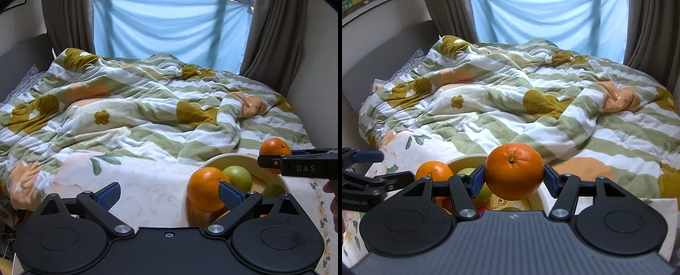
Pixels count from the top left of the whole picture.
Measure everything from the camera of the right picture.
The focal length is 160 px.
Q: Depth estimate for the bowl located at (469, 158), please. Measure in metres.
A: 0.231
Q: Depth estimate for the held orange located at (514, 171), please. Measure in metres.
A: 0.113
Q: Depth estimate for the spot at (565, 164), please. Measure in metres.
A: 0.409
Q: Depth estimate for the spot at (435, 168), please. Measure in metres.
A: 0.183
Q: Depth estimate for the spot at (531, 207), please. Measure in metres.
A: 0.194
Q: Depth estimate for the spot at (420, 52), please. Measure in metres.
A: 1.112
